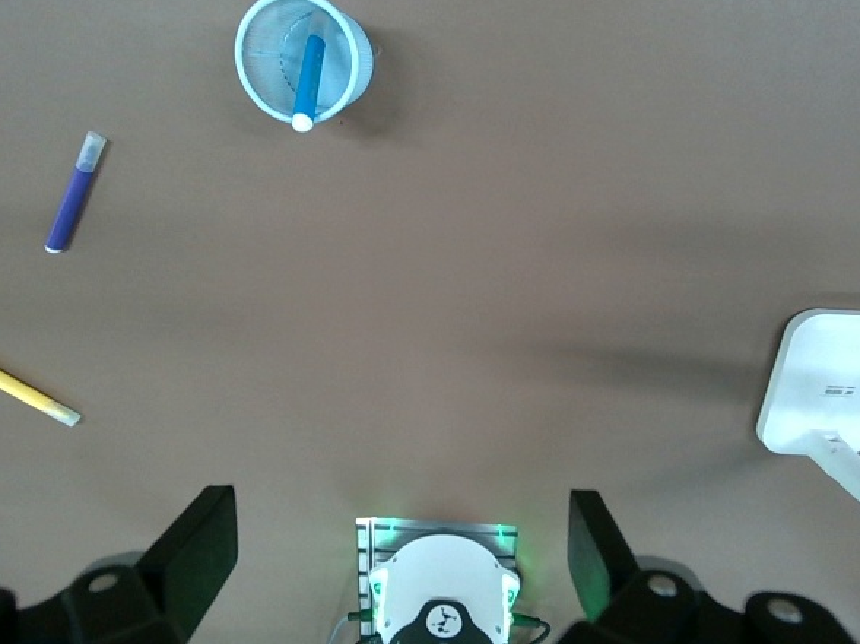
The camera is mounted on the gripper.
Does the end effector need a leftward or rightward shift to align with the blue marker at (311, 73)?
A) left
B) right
A) left
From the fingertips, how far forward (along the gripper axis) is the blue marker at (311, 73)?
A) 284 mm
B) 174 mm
A) 284 mm
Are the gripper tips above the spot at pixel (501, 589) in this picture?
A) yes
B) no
A) yes
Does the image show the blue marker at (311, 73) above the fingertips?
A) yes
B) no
A) yes
